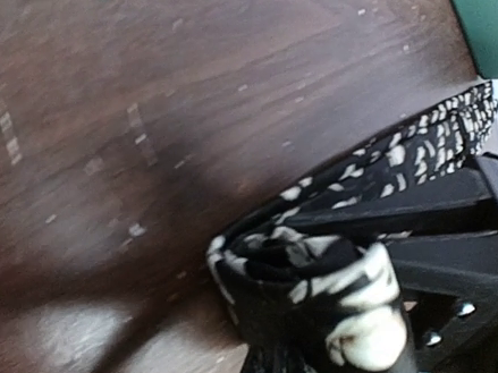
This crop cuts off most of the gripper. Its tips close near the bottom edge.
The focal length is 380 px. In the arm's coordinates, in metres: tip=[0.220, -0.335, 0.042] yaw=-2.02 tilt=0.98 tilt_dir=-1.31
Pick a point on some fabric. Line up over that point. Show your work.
Fabric: at (318, 293)
Going straight down, the gripper lands at: (272, 359)
Offset right in the image ≈ -0.009 m, after correcting for the viewing angle (in raw pixels, the point is right of the landing spot)
Offset up in the image ≈ 0.022 m
Image right, in the arm's axes = (cos(yaw), sin(yaw)) = (cos(-2.02), sin(-2.02)) = (-0.434, -0.901)
Image up, in the arm's axes = (-sin(yaw), cos(yaw)) = (0.901, -0.434)
Move = offset right * image right + offset up * image up = -0.009 * (-0.434, -0.901) + 0.022 * (0.901, -0.434) = (0.024, -0.001) m
New position = tip + move = (0.220, -0.335) + (0.024, -0.001) = (0.244, -0.336) m
Distance to move = sqrt(0.024^2 + (-0.001)^2) = 0.024 m
Lined up before moving (within 0.02 m)? 0.024 >= 0.02, so no
